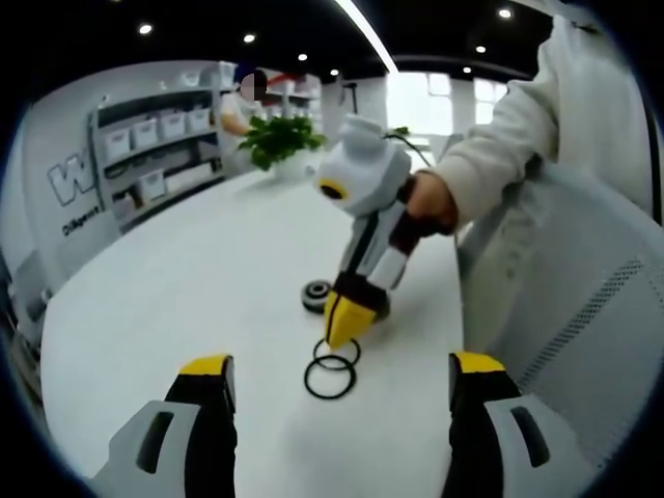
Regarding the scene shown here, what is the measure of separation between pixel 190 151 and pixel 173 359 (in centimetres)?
293.6

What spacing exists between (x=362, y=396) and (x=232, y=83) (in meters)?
3.282

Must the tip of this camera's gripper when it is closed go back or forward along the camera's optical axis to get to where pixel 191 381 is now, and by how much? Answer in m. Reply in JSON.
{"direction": "back", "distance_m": 0.049}

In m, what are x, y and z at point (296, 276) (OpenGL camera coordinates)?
(-0.060, -0.030, -0.308)

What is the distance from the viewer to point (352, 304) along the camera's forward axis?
0.562 ft

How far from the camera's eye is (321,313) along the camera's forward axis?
24.3 cm

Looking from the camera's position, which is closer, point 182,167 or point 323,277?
point 323,277

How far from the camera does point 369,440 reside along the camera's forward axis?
0.121 meters

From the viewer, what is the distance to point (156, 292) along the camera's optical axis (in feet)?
0.956

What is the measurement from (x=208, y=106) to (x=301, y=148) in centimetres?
228.3

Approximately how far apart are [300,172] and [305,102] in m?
3.784

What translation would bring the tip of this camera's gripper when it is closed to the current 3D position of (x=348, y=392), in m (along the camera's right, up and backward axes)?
(0.005, -0.057, -0.045)

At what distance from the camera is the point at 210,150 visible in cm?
233.5

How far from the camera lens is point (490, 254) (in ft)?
0.901

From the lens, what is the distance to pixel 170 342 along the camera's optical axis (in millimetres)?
202

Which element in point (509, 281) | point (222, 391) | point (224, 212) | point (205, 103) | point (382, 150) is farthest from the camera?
point (205, 103)

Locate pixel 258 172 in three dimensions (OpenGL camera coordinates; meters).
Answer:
(-0.491, 0.511, -1.239)

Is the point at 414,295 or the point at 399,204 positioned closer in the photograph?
the point at 399,204

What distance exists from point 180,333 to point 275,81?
4.242 metres

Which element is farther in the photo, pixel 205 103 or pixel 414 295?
pixel 205 103

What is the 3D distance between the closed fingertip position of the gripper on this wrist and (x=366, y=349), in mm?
92

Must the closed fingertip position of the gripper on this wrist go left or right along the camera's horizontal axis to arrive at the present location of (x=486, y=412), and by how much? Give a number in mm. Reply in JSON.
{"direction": "right", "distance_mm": 49}

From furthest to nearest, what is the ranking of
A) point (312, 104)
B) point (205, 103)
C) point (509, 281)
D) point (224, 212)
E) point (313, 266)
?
point (312, 104) > point (205, 103) > point (224, 212) > point (313, 266) > point (509, 281)

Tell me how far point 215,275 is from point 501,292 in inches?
16.91

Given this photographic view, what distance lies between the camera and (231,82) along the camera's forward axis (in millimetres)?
1922

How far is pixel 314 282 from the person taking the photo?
0.259 metres

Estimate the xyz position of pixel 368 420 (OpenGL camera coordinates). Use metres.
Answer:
(0.024, -0.129, -0.137)
